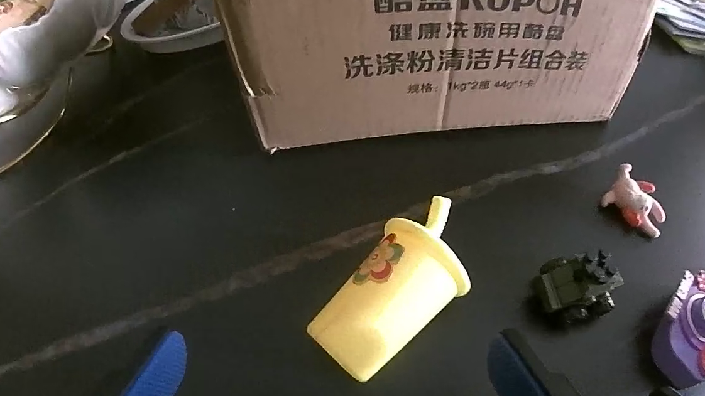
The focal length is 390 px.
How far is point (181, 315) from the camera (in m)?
0.17
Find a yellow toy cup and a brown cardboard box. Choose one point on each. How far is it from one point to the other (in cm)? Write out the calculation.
Yellow toy cup: at (390, 297), depth: about 13.3 cm
Brown cardboard box: at (433, 18), depth: about 15.2 cm
Offset across the image: about 12.0 cm
Depth offset = 15.2 - 13.3 = 1.9 cm
Total distance = sqrt(offset across the image^2 + depth offset^2) = sqrt(12.0^2 + 1.9^2) = 12.1 cm
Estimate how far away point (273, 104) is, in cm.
19.0
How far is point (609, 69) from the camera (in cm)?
17.1
